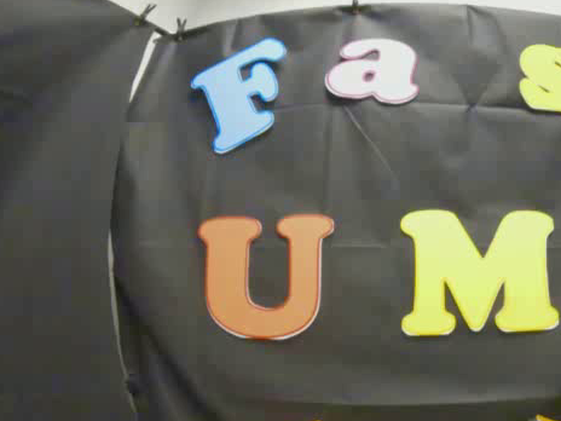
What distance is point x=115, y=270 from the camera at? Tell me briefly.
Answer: 36.9 inches from the camera.
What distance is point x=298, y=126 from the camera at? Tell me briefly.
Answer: 36.9 inches from the camera.
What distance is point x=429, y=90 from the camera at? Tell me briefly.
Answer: 34.0 inches from the camera.
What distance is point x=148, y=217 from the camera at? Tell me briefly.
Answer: 37.4 inches from the camera.
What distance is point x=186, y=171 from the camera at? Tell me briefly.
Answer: 39.1 inches from the camera.
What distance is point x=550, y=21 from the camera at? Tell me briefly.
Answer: 32.2 inches from the camera.
